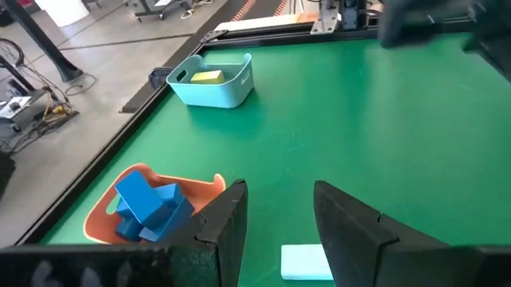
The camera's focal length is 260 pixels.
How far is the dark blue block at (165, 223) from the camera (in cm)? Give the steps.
Real size ≈ 6.3 cm
Endpoints: (145, 239), (191, 205)
Apparent size = √((191 - 145)² + (239 - 205)²) = 57 px
Depth = focal length × real size / apparent size = 260 × 6.3 / 57 = 28.7 cm
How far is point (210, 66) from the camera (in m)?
0.535
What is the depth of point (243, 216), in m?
0.090
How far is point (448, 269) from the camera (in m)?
0.041
